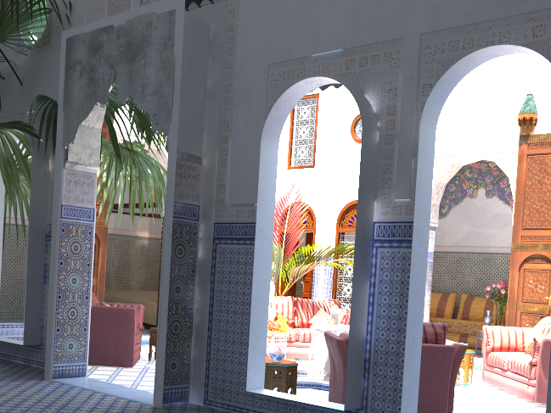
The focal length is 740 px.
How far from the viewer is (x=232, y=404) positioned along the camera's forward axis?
13.8 ft

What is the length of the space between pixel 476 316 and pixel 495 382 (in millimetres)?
3745

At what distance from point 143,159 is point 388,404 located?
301cm

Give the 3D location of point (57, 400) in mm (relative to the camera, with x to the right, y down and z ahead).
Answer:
(-1281, 1136, 4212)

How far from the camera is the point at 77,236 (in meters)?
5.14

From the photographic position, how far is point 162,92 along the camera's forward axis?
4446mm

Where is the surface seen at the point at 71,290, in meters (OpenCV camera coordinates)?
(-1.42, 0.58, 5.09)

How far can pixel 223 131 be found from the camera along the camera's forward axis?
14.7 feet

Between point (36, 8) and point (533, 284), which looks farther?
point (533, 284)

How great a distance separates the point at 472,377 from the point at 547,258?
1.74 meters

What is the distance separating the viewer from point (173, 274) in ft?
14.4

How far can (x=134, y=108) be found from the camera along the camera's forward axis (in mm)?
5734

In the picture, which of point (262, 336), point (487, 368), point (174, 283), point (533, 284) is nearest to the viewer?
point (262, 336)

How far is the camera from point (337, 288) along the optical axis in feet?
31.1

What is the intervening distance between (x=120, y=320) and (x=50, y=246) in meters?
1.10

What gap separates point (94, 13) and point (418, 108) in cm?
284

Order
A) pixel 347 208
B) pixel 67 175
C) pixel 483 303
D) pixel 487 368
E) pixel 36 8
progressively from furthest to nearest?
pixel 483 303
pixel 347 208
pixel 487 368
pixel 36 8
pixel 67 175

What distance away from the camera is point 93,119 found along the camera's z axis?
5222mm

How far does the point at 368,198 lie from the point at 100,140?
235 cm

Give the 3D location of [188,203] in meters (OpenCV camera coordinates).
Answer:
(-0.53, -0.02, 4.49)

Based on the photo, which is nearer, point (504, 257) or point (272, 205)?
point (272, 205)

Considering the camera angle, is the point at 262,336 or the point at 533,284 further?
the point at 533,284

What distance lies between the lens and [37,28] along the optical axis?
593 cm
